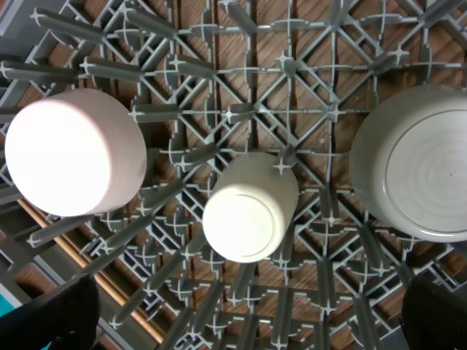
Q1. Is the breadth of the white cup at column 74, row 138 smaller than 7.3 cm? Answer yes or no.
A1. No

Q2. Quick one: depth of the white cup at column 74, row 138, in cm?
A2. Around 25.2 cm

